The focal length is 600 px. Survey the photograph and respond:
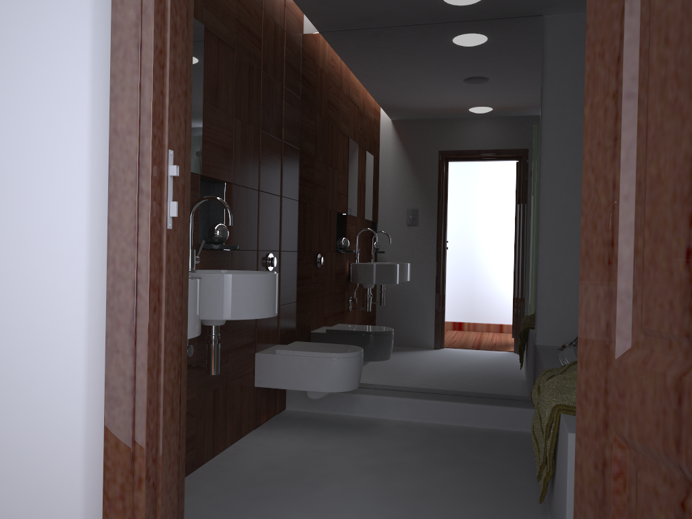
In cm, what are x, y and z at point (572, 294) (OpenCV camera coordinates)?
(128, 20, 337)

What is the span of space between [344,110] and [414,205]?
2.40ft

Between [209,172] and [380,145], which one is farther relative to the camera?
[380,145]

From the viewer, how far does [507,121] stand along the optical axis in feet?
11.3

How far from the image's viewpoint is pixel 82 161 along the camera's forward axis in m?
1.09

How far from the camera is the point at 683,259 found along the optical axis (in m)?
0.64

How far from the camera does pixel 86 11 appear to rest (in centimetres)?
109

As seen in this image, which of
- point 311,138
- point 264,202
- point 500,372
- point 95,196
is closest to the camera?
point 95,196

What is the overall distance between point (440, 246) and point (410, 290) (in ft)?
1.04

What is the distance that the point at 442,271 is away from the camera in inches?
139

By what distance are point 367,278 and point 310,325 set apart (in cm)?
47

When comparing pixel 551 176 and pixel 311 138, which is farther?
pixel 311 138

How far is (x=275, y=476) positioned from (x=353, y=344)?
1.25m

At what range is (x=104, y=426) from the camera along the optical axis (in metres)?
1.03

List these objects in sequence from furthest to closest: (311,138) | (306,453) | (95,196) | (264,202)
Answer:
(311,138) → (264,202) → (306,453) → (95,196)

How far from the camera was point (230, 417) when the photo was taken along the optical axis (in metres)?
2.90

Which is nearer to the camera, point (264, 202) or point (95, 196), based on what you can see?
point (95, 196)

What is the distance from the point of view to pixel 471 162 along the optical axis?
3489 millimetres

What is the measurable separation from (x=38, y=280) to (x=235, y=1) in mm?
2140

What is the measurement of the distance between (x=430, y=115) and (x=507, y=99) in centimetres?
45

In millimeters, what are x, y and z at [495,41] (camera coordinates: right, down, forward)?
(862, -1255, 3450)

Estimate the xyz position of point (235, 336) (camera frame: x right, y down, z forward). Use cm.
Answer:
(-54, 38, 293)

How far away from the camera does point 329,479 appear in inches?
99.0
